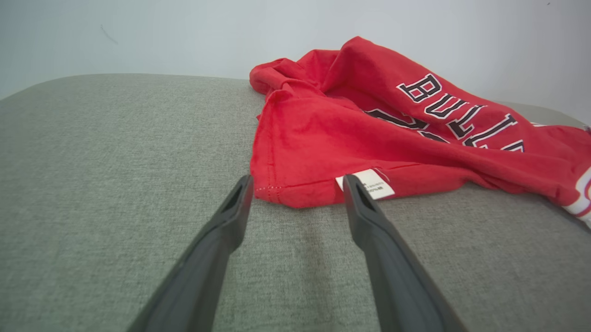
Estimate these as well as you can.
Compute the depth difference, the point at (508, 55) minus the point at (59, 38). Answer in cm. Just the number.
14.6
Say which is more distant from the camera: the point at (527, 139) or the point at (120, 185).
point at (527, 139)
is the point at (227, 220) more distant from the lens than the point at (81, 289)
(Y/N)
N
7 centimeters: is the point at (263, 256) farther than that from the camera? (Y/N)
Y
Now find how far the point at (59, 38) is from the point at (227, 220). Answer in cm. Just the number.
58.2
